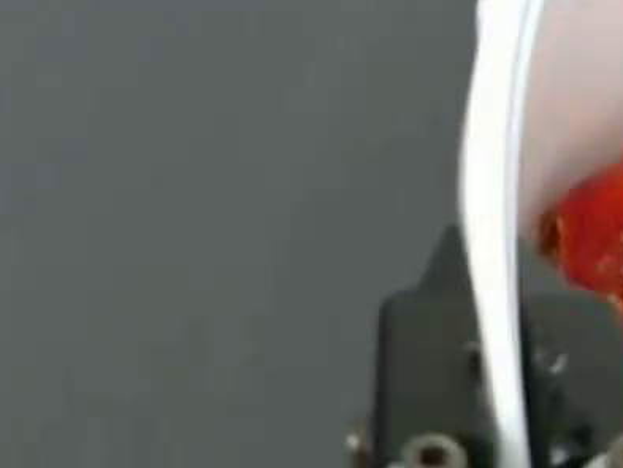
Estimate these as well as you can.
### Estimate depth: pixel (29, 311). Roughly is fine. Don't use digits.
eighteen centimetres

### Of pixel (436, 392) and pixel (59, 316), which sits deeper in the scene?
pixel (59, 316)

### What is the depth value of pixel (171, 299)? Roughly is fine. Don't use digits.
nineteen centimetres

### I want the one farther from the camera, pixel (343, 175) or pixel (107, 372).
pixel (343, 175)

